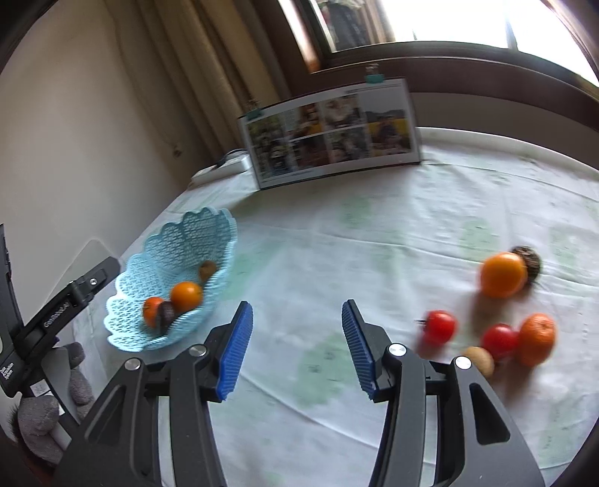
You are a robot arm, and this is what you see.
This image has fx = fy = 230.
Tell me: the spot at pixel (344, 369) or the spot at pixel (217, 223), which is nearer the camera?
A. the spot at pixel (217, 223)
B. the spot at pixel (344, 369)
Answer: B
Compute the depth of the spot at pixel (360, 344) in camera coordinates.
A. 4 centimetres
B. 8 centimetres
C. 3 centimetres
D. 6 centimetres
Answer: B
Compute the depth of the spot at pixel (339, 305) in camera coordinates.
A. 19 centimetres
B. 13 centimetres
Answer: A
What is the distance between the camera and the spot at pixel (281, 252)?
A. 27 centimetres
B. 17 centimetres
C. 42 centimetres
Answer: A
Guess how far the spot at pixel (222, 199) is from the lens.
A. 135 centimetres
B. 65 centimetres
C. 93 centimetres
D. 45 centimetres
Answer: D
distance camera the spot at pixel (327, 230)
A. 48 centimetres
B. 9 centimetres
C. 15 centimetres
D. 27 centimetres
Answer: D
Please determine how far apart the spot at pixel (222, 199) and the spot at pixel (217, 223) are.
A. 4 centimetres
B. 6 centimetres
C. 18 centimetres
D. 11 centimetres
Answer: C
